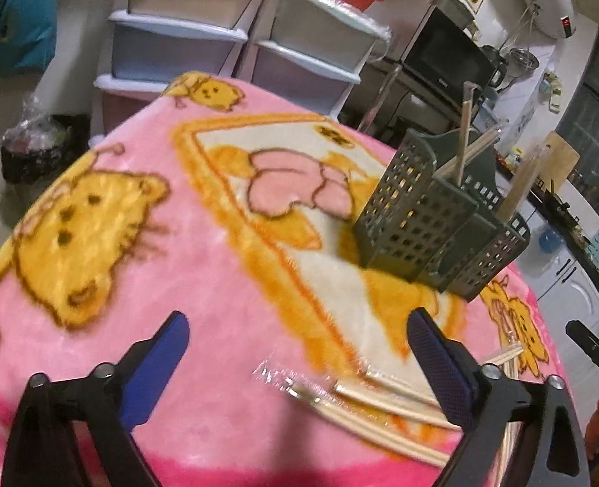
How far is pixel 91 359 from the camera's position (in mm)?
102

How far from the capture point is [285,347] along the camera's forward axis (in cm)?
16.1

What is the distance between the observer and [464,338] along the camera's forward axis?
0.239m

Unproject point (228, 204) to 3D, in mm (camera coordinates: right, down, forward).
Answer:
(-63, -35, 236)

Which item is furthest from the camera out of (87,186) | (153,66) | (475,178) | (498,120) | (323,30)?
(498,120)

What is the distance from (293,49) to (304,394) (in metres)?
0.717

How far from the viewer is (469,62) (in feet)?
2.249

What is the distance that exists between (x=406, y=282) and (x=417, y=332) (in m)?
0.175

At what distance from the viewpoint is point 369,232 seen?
0.263 metres

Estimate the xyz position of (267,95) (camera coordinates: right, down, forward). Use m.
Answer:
(-0.070, -0.334, 0.551)

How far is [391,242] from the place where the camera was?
0.236 m

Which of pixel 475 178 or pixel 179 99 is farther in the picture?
pixel 179 99

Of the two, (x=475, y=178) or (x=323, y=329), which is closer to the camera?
(x=323, y=329)

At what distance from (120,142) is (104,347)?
0.223 m

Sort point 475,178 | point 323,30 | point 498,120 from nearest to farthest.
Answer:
1. point 475,178
2. point 323,30
3. point 498,120

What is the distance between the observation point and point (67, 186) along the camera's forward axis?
0.166 metres

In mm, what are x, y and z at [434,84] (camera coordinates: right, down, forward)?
(469, -546, 743)

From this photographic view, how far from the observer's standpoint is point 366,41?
601mm

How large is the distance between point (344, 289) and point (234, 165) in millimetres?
177

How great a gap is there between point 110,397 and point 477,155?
330 millimetres

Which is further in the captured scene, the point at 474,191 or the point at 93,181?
the point at 474,191

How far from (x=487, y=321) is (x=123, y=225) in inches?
15.96

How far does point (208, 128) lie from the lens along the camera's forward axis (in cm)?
32.9
